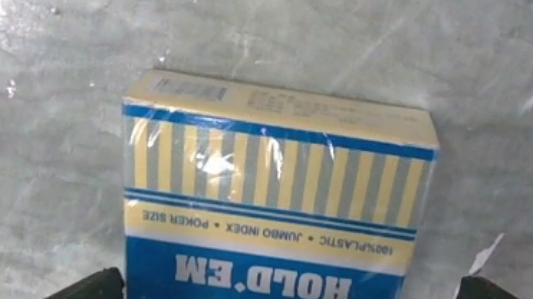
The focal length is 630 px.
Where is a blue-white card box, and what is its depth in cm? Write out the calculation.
Position in the image: (273, 246)
Endpoints: (126, 236), (404, 280)
Apparent span = √((404 - 126)² + (280 - 236)²) = 281 px
Actual span ≈ 6.2 cm
Distance from the camera = focal length × actual span / apparent span = 630 × 6.2 / 281 = 13.9 cm
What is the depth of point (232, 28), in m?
0.138
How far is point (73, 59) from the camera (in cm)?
14.3
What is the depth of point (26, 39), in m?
0.142
